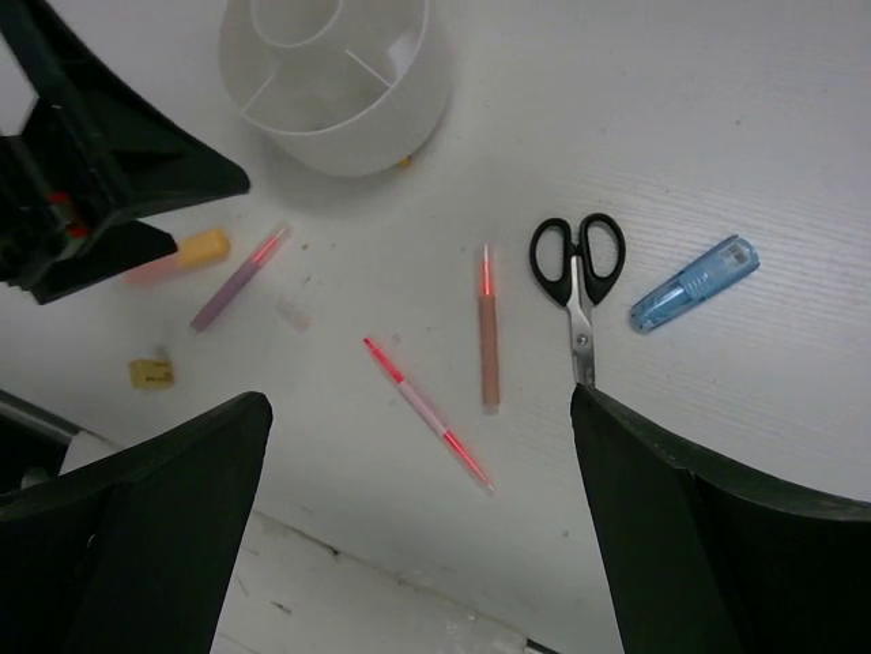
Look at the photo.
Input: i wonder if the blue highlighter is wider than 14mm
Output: yes
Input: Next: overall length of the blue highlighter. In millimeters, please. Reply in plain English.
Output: 88mm or so.
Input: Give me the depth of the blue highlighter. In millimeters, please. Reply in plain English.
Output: 337mm.
